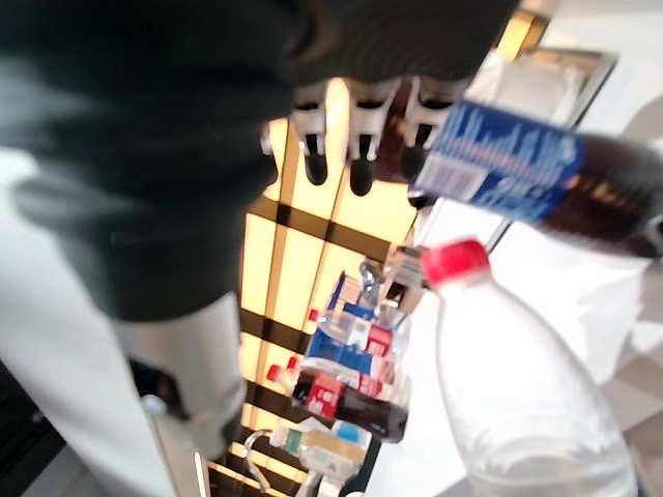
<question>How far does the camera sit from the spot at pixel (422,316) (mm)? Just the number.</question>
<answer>637</answer>
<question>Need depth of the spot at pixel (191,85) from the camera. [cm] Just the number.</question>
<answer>4.8</answer>
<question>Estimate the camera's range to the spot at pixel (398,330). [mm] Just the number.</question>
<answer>769</answer>
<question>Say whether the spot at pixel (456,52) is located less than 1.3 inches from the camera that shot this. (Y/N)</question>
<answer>N</answer>
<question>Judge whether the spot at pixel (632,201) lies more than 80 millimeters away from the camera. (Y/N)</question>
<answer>Y</answer>
